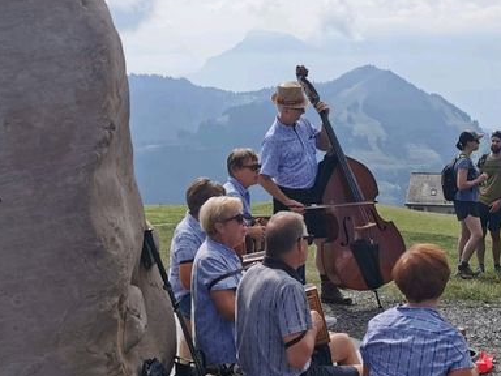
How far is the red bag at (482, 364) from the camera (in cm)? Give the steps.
Edge pixels: (482, 350), (482, 375)
Real span ~ 27.4 cm
Span in pixels = 375 - 350 = 25 px
Focal length ~ 730 px
Depth = focal length * real span / span in pixels = 730 * 27.4 / 25 = 800.1 cm
